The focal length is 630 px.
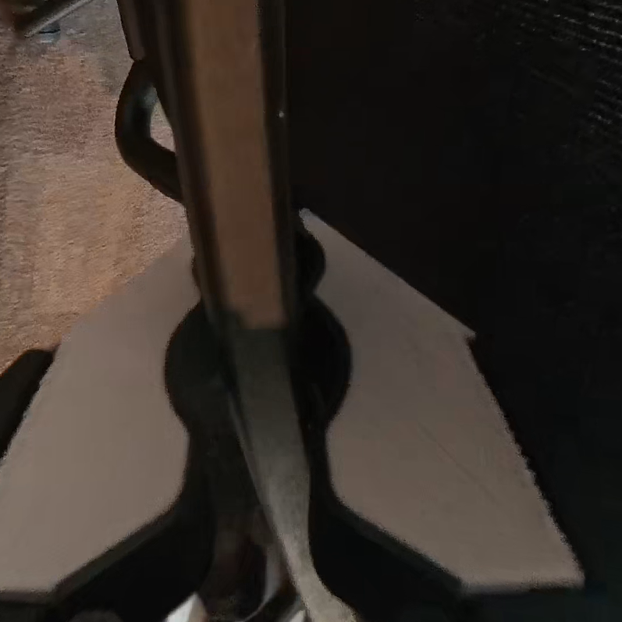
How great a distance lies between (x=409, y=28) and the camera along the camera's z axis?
0.151 m

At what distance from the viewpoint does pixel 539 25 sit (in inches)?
4.58

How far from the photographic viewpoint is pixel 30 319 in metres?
1.060

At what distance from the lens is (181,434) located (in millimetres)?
80

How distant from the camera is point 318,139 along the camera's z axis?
19.3 cm

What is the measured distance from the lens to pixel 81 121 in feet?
3.039

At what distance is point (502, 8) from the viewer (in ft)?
0.408

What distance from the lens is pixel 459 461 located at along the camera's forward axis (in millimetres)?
80
